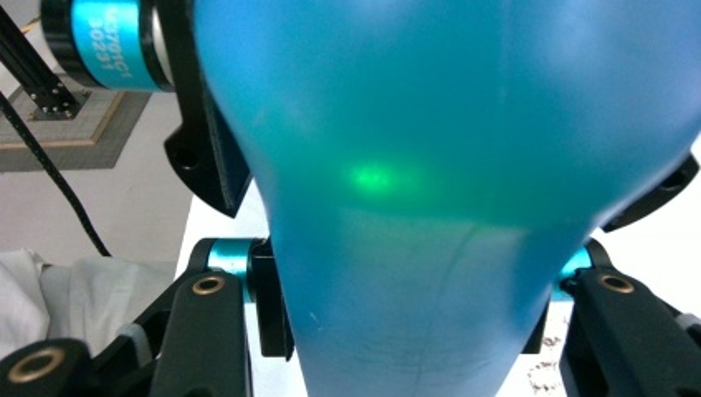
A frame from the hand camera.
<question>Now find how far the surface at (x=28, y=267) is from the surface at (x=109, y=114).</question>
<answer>1.742 metres</answer>
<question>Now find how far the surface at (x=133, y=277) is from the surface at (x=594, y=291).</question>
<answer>0.433 metres</answer>
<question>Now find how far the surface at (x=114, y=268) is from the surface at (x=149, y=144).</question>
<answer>1.457 metres</answer>
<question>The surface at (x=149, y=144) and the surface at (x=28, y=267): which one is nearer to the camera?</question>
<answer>the surface at (x=28, y=267)</answer>
